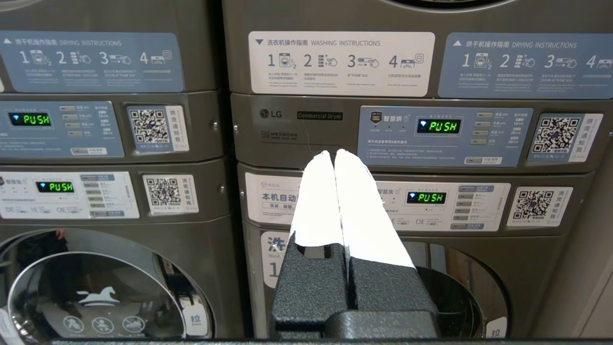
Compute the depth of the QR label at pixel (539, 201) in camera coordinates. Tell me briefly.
Around 57.1cm.
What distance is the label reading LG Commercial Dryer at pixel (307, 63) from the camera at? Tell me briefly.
49.1cm from the camera.
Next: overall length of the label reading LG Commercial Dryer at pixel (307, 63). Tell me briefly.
Best guess, 28.3cm.
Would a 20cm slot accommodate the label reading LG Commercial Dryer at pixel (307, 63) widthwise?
yes
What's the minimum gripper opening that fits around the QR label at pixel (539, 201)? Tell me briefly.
About 10.4cm across.
